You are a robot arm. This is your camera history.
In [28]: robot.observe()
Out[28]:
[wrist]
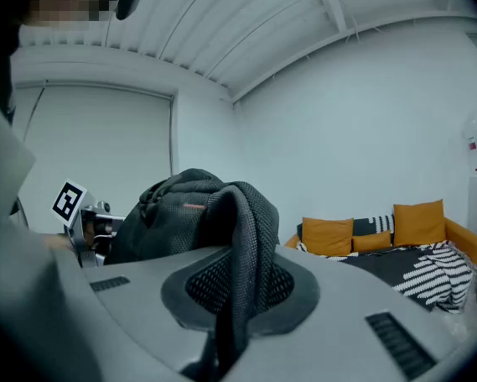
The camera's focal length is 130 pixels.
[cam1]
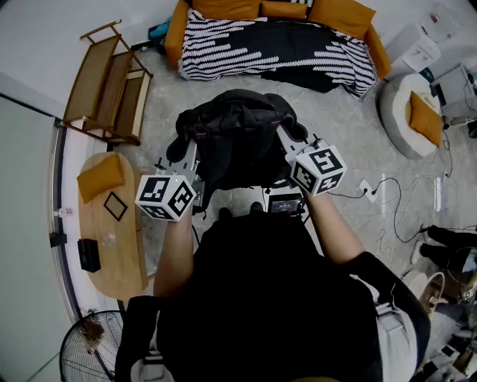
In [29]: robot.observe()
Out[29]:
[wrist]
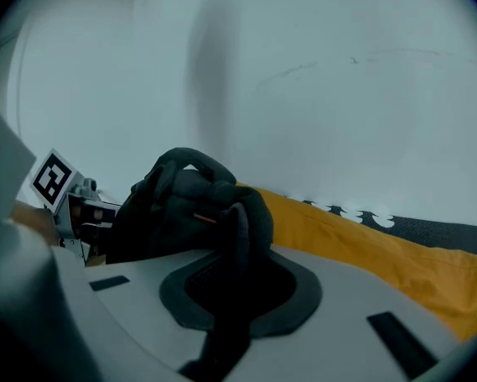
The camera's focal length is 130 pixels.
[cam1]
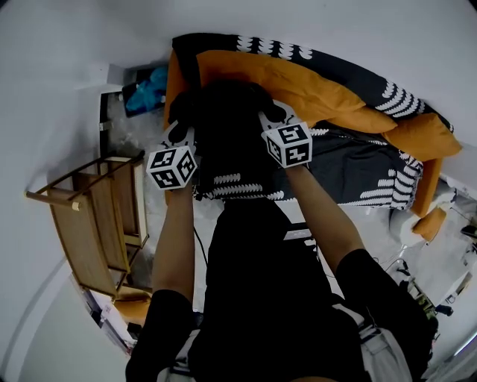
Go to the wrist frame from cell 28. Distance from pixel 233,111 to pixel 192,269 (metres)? 2.2
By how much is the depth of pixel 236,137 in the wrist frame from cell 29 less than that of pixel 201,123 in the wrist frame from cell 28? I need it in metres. 1.1
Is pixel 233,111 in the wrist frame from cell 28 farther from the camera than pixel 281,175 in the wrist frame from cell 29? Yes.
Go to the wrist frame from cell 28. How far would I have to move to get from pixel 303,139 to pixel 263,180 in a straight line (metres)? 0.7
